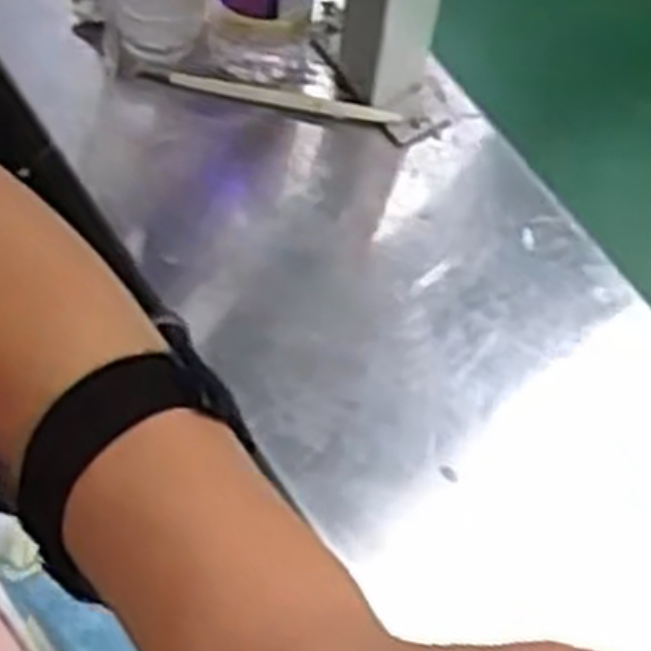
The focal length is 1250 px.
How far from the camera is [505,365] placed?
68.8 cm

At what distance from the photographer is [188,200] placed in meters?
0.724

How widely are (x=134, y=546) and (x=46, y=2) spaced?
540 millimetres

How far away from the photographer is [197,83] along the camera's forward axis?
0.746 meters

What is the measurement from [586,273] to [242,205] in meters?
0.202

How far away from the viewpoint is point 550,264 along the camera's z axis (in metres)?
0.713

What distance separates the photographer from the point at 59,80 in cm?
74.6

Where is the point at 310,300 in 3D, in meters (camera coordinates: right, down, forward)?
(-0.008, -0.014, 0.701)

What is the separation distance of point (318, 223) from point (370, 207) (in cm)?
3.2

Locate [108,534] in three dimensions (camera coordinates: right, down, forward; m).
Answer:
(-0.053, 0.051, 0.312)

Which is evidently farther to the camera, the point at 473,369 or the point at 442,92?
the point at 442,92

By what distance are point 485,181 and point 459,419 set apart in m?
0.147

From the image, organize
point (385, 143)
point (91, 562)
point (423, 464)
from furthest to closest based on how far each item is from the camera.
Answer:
point (385, 143) → point (423, 464) → point (91, 562)

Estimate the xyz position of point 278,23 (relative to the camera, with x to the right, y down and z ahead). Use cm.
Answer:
(-2.7, -17.4, 71.0)

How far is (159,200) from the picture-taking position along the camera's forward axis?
723mm

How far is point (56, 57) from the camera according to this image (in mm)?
750

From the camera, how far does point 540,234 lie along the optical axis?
2.357ft

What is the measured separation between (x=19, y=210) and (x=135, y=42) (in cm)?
39.9

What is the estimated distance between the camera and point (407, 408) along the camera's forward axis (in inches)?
26.44

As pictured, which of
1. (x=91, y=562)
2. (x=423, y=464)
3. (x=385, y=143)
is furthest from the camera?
(x=385, y=143)

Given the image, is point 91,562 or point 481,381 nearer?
point 91,562

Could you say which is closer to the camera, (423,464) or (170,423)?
(170,423)

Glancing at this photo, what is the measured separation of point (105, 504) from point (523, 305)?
1.404 ft
